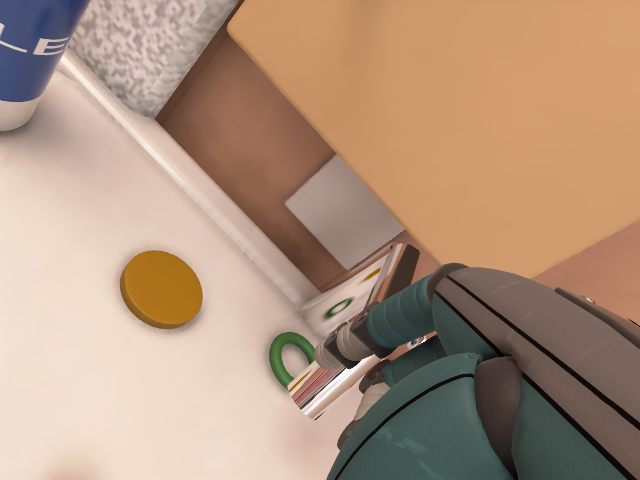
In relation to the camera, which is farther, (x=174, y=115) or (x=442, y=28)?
(x=174, y=115)

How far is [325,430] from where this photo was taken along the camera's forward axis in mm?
456

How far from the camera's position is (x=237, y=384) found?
41.6cm

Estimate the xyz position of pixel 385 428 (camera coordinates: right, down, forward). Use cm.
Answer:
(1.1, 3.0, 7.7)

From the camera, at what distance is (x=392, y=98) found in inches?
13.37

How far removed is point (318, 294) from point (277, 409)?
16.5 cm

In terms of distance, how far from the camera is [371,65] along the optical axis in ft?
1.096

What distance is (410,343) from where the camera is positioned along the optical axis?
50.2 centimetres

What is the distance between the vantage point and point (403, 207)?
374 millimetres

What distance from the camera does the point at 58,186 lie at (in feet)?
1.319

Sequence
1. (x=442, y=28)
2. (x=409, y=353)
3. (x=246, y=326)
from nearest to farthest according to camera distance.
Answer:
(x=409, y=353) < (x=442, y=28) < (x=246, y=326)

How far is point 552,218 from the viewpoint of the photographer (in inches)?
13.43

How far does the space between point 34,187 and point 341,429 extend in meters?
0.352

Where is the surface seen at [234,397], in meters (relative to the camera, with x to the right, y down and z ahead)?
(-0.073, 0.134, 0.407)

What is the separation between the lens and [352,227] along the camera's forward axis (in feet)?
1.907

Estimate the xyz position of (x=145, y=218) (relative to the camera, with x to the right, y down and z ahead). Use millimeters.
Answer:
(-164, -20, 448)

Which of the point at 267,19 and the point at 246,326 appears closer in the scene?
the point at 267,19

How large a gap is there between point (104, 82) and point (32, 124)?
0.378ft

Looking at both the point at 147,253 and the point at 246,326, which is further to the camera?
the point at 246,326

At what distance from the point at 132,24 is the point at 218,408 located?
0.373 m

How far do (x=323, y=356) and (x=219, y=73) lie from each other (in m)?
0.462

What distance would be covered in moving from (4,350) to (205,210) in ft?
0.817

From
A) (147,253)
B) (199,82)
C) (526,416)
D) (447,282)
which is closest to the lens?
(526,416)
